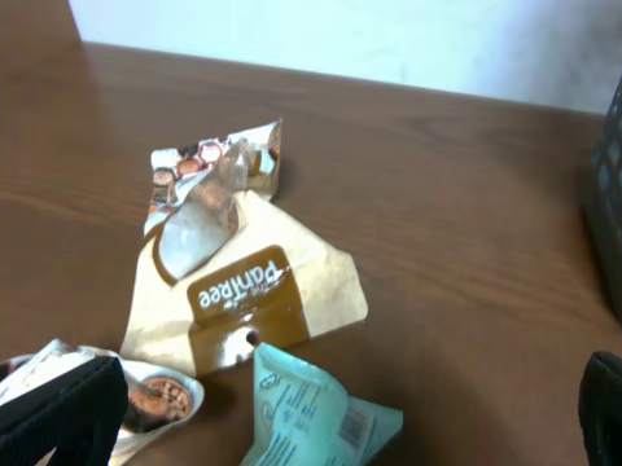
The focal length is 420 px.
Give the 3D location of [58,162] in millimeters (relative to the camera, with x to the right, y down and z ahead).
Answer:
(-246, -69, 416)

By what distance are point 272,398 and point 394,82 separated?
1.579 feet

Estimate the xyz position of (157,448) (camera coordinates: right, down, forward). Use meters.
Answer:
(-0.081, 0.114, 0.222)

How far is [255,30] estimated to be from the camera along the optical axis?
573 mm

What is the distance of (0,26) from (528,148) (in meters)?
0.659

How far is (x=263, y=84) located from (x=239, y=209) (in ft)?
1.063

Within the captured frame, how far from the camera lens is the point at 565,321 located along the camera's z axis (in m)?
0.282

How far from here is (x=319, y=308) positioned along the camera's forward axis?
26.3 cm

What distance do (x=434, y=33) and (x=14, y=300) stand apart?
510 millimetres

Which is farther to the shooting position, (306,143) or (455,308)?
(306,143)

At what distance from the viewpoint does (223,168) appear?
334 mm

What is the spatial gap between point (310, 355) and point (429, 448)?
0.085m

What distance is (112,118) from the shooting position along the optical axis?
48.3cm

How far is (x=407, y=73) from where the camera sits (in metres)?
0.553

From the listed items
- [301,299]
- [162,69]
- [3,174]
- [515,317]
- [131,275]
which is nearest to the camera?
[301,299]

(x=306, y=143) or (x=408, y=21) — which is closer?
(x=306, y=143)

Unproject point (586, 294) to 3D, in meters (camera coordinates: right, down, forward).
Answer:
(0.203, 0.045, 0.301)

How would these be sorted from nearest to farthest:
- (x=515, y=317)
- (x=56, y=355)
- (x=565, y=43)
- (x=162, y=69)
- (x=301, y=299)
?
(x=56, y=355) → (x=301, y=299) → (x=515, y=317) → (x=565, y=43) → (x=162, y=69)

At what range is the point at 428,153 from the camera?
1.439ft

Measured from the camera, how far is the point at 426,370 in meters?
0.256

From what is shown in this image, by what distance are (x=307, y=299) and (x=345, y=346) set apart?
4.0 centimetres

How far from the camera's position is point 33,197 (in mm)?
376

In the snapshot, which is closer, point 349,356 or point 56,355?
point 56,355
